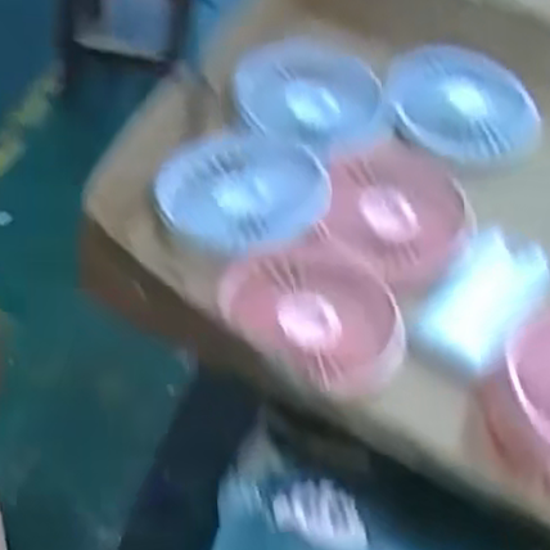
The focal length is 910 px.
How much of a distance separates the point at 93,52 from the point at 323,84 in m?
0.975

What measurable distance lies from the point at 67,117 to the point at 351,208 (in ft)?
3.519

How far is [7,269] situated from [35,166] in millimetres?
165

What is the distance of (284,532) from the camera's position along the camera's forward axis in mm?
381

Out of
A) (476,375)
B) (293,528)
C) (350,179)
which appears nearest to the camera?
(293,528)

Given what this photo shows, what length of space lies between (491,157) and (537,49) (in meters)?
0.104

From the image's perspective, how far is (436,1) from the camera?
1.870 feet

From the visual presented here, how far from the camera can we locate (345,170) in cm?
50.5

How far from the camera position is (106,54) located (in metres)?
1.454

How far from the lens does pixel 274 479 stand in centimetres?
39.2

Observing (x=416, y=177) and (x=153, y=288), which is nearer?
(x=153, y=288)

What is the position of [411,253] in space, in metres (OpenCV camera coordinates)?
(0.071, -0.010, 0.481)

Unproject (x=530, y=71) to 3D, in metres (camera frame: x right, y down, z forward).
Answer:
(0.163, -0.129, 0.601)

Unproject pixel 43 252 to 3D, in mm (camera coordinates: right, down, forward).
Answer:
(-345, -32, 1361)

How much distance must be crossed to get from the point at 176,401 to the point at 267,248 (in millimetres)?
754

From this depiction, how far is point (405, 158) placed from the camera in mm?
524

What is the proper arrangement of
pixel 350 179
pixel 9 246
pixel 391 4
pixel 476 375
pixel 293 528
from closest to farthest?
1. pixel 293 528
2. pixel 476 375
3. pixel 350 179
4. pixel 391 4
5. pixel 9 246

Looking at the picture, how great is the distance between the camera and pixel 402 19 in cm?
57.6

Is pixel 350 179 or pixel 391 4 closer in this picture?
pixel 350 179

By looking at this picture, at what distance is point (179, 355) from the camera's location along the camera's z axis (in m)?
1.169

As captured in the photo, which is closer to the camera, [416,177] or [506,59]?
[416,177]

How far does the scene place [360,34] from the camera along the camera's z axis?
0.584 metres

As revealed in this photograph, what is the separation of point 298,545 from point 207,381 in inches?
31.12
